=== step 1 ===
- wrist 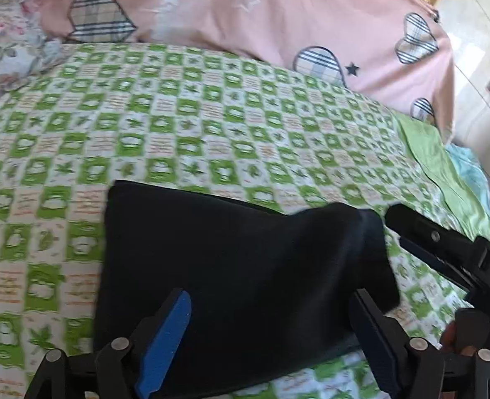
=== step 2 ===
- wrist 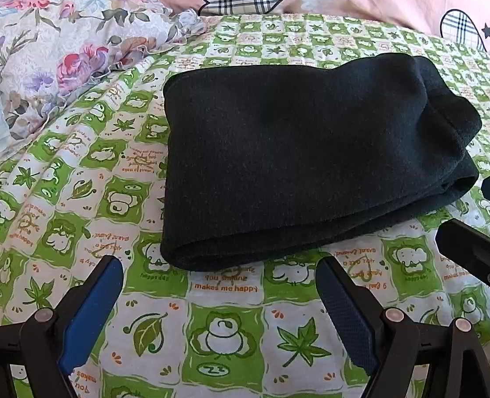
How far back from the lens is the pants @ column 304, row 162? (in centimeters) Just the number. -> 14.2
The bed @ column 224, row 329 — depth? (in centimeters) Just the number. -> 12.7
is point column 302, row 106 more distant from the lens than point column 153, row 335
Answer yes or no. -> yes
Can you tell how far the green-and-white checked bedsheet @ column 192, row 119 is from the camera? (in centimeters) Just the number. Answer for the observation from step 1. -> 37.7
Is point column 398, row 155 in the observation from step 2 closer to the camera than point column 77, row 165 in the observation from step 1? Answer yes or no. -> yes
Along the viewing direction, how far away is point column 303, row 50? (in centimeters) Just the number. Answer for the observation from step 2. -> 35.9
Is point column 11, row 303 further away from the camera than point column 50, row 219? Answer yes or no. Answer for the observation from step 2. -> no
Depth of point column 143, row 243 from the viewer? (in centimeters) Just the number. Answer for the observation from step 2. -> 16.5
